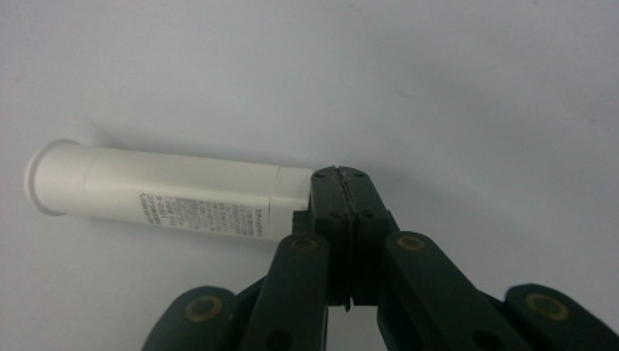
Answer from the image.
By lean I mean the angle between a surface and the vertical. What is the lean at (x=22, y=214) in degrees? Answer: 90
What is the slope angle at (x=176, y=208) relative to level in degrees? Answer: 29
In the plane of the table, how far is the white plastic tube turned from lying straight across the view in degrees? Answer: 6
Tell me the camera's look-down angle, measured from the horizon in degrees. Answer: 85
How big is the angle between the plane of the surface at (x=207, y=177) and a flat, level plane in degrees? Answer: 37
